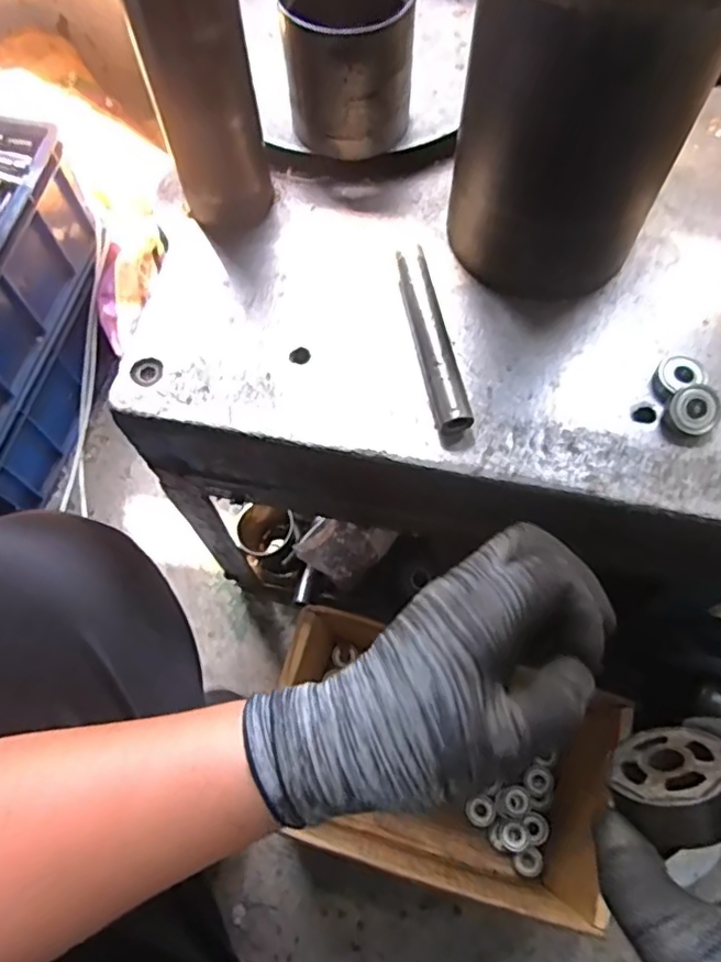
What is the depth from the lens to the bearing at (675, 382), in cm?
40.9
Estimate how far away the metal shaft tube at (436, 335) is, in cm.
42.0
